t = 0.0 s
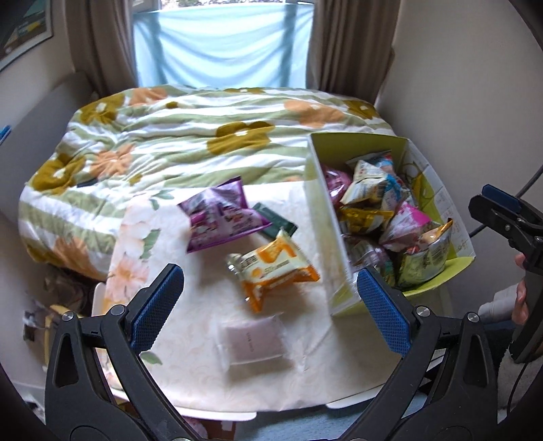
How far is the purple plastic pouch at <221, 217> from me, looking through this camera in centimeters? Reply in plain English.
The camera sees the purple plastic pouch at <221, 217> at a depth of 31.7 cm.

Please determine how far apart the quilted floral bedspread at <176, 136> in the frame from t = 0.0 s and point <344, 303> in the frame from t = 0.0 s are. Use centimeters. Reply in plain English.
Straight-line distance, the quilted floral bedspread at <176, 136> in the frame from t = 0.0 s to point <344, 303> in the frame from t = 0.0 s: 90.7 cm.

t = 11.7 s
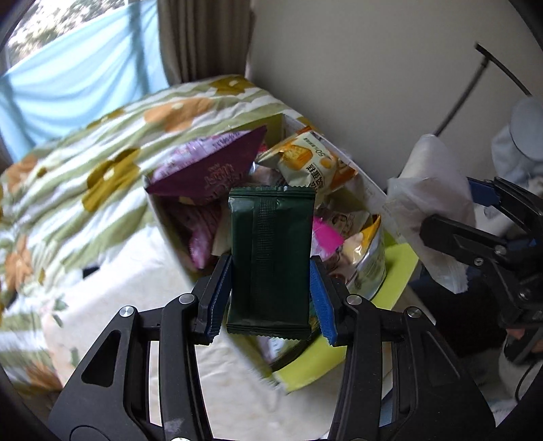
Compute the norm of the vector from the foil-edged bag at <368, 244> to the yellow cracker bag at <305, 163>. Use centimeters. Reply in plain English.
The distance of the foil-edged bag at <368, 244> from the yellow cracker bag at <305, 163> is about 12.1 cm.

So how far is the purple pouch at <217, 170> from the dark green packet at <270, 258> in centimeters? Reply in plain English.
A string stretched from the purple pouch at <217, 170> to the dark green packet at <270, 258> would measure 13.6 cm.

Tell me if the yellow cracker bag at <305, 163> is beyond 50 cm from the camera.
no

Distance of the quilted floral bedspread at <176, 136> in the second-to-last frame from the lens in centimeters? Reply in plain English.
Relative to the camera, the quilted floral bedspread at <176, 136> in the second-to-last frame sits at a depth of 83.3 cm.

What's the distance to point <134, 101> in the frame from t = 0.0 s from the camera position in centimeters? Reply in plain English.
In camera coordinates, point <134, 101> in the frame from t = 0.0 s has a depth of 89.9 cm.

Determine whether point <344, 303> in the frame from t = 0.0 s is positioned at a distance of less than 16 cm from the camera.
no

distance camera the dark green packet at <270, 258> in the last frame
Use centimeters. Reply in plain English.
The camera depth at the dark green packet at <270, 258> in the last frame is 11.1 cm.

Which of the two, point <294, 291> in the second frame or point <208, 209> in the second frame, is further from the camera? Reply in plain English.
Depth comparison of point <294, 291> in the second frame and point <208, 209> in the second frame: the farther is point <208, 209> in the second frame.

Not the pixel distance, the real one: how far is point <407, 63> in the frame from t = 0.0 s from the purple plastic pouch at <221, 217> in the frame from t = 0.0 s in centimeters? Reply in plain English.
Between point <407, 63> in the frame from t = 0.0 s and the purple plastic pouch at <221, 217> in the frame from t = 0.0 s, the distance is 135.3 cm.

